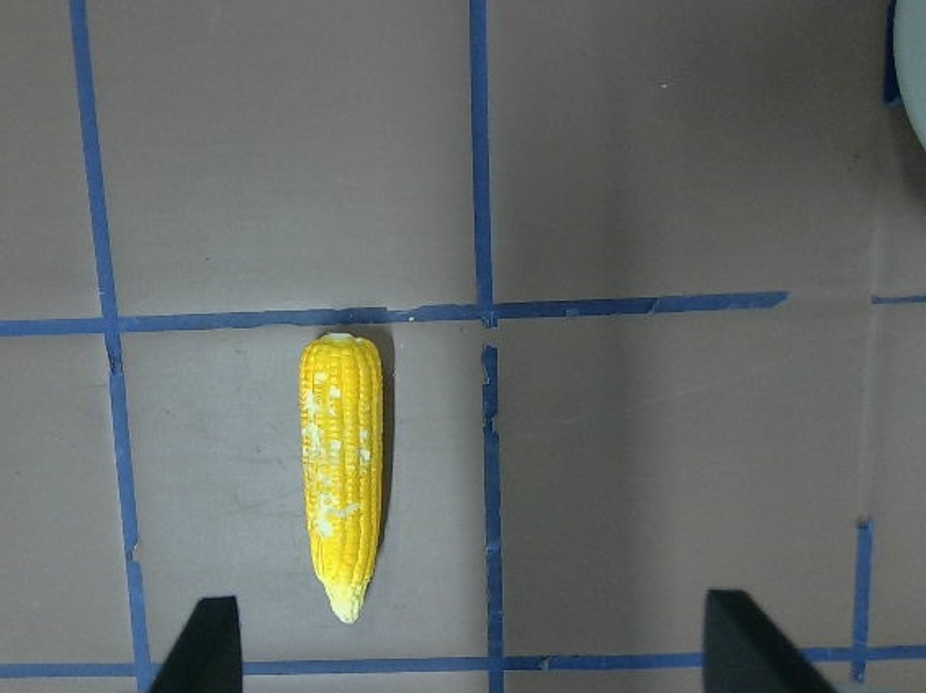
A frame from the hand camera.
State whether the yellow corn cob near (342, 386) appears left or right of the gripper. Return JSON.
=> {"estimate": "left"}
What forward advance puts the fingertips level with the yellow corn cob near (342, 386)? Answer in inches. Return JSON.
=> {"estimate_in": 10.8}
